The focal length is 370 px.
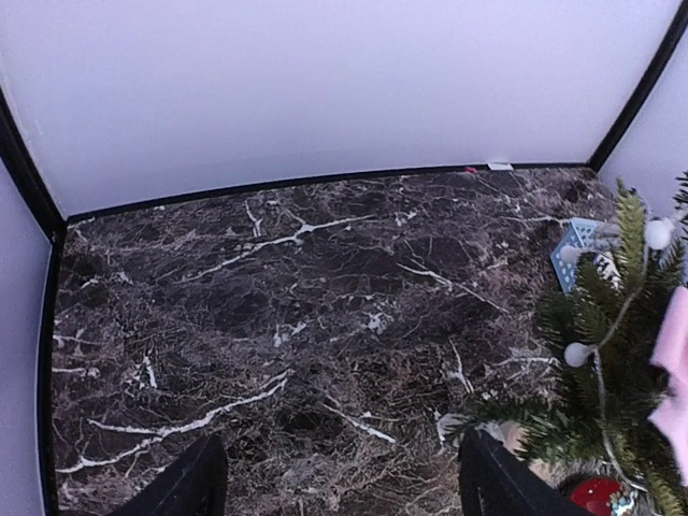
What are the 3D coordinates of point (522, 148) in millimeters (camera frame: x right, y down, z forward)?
(396, -233, 685)

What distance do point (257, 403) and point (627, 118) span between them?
98.6cm

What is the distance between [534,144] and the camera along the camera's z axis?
2.238ft

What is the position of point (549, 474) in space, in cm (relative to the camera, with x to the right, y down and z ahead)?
(25.3, 25.3, 33.1)

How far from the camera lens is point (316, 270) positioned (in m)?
0.464

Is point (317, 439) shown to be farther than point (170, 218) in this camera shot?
No

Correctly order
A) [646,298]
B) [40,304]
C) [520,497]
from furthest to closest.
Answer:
1. [40,304]
2. [646,298]
3. [520,497]

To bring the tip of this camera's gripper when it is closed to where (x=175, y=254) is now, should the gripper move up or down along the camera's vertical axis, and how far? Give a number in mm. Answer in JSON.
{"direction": "up", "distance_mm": 61}

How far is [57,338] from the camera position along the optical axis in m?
0.353

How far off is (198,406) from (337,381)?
0.150 metres

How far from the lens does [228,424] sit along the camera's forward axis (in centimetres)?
33.8

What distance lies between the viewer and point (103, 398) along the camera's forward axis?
326 mm

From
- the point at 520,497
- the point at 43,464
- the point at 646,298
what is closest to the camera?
the point at 520,497

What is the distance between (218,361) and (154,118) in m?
0.317

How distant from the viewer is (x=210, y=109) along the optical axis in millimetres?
438

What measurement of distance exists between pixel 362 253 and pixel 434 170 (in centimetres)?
26.4

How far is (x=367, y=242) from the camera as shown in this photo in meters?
0.501

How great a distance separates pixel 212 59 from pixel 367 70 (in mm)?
207

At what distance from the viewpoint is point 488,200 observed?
0.598m

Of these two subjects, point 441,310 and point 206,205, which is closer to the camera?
point 441,310

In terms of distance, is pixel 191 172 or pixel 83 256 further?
pixel 191 172

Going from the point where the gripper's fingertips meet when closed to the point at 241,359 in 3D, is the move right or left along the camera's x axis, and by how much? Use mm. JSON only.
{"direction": "left", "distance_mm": 104}

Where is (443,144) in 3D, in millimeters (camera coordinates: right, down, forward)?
(194, -204, 618)

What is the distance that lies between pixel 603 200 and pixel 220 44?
2.675ft

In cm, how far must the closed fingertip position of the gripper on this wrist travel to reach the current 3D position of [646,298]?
17.9

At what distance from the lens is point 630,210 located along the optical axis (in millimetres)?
143

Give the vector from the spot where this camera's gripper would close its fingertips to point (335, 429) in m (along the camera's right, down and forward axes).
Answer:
(-0.001, 0.120, 0.258)
